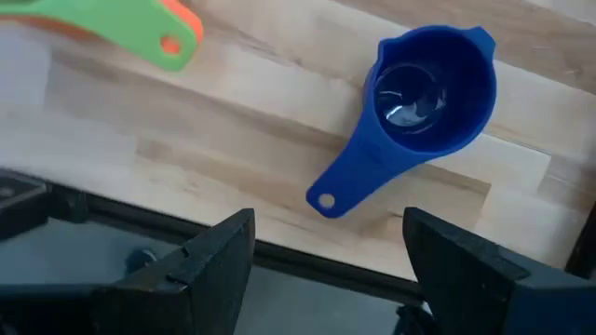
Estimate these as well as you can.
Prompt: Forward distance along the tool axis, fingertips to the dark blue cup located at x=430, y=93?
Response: 127 mm

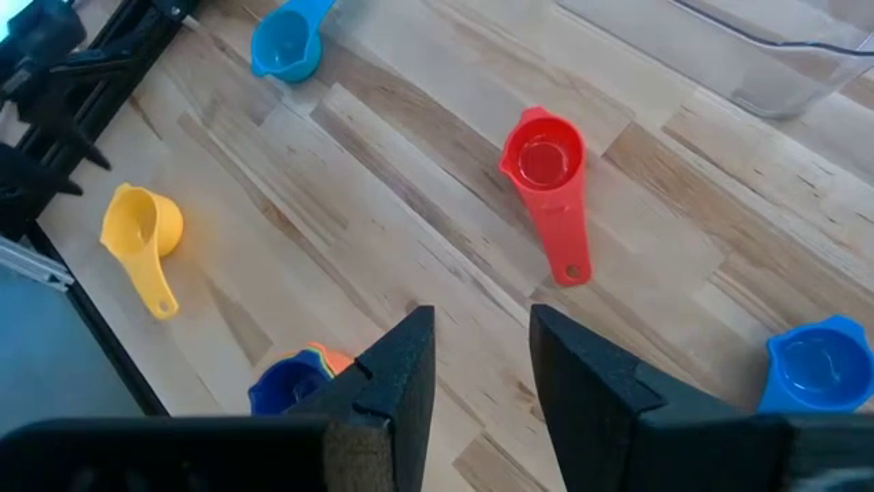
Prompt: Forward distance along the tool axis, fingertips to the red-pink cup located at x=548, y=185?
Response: 251 mm

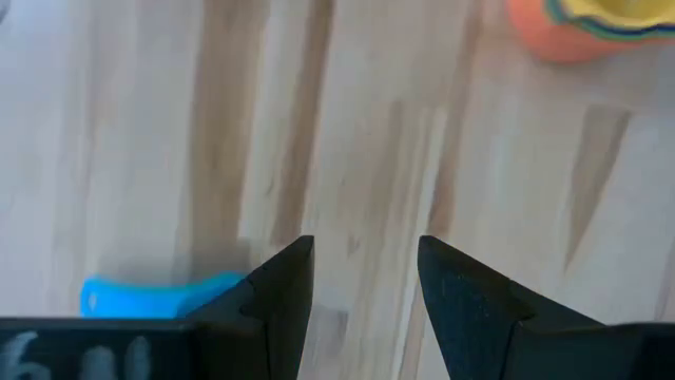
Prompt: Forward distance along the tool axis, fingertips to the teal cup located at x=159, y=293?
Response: 83 mm

